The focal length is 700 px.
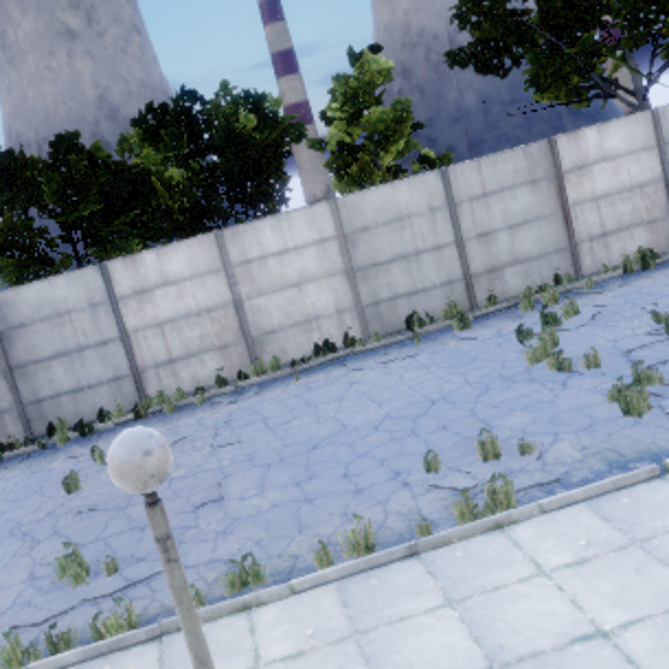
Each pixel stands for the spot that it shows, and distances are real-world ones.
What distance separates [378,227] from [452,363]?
4.45 m

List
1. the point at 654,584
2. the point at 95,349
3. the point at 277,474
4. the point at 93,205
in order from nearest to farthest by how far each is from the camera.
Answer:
1. the point at 654,584
2. the point at 277,474
3. the point at 95,349
4. the point at 93,205

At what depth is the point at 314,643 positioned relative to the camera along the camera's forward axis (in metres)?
7.24

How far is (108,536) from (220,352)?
724 centimetres

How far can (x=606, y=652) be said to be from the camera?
635cm

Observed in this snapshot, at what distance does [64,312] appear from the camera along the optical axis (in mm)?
16409

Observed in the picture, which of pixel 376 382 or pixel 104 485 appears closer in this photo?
pixel 104 485

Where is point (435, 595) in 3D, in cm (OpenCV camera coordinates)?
(98, 264, 757)

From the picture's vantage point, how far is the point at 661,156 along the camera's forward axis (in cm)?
1885

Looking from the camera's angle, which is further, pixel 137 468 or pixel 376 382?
pixel 376 382

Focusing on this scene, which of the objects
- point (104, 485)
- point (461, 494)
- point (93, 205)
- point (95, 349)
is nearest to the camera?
point (461, 494)

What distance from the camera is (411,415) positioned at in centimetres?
1253

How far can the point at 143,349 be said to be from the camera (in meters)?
17.0

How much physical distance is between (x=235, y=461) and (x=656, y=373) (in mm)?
6838

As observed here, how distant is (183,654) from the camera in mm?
7513

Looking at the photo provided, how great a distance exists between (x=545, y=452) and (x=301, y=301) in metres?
8.73

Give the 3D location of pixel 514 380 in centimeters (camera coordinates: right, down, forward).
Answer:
(311, 77, 1299)

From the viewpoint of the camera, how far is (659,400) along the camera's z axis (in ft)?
35.5

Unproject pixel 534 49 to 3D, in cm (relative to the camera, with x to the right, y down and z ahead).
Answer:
(624, -912, 2245)

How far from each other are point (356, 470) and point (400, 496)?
4.10 ft

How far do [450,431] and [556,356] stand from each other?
2.58 m

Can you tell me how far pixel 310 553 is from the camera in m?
8.54

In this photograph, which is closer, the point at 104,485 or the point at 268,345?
the point at 104,485
